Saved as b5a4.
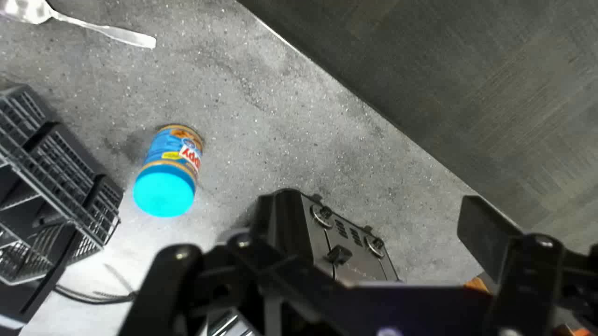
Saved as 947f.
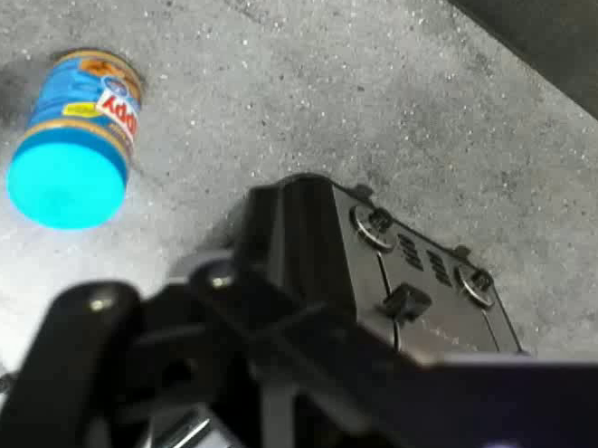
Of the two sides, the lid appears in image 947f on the left.
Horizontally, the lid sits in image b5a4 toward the left.
